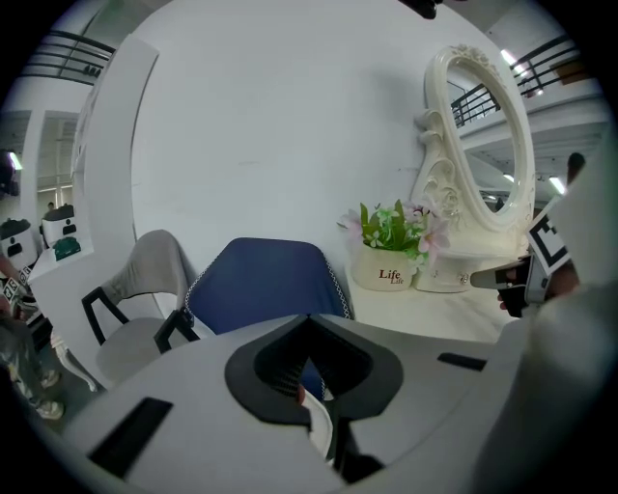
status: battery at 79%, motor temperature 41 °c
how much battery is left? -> 79%
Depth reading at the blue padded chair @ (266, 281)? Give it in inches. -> Around 13.8 inches.
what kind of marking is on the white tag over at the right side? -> it has a bold black and white blocky marker printed on it.
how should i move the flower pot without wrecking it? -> grip the pot, not the flowers, and keep it upright
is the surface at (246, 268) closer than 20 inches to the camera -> Yes.
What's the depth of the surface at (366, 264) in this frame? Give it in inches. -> Around 9.8 inches.
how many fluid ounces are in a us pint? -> there are 16 us fluid ounces in a us pint.
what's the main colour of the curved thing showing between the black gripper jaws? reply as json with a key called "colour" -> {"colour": "white"}
